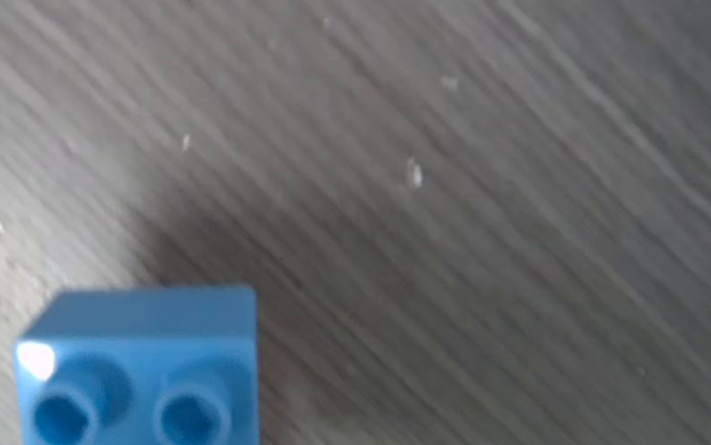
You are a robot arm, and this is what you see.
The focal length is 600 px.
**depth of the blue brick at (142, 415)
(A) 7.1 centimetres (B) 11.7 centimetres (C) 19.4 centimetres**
A

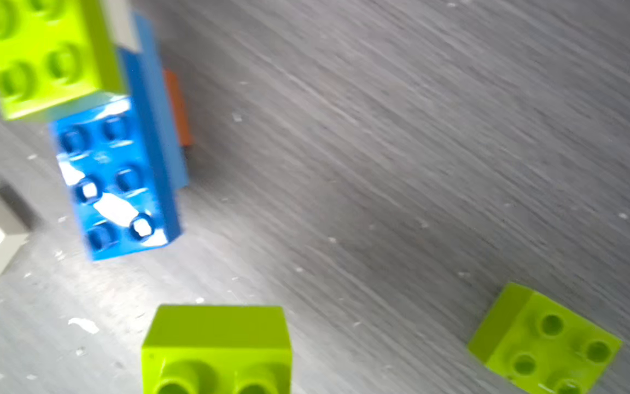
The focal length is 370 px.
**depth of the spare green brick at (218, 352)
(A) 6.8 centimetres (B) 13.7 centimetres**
A

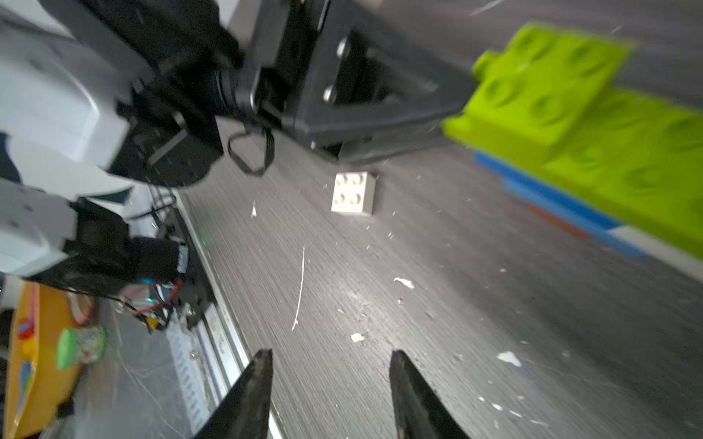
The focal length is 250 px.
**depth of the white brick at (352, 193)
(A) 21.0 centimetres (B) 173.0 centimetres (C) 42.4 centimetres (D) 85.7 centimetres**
A

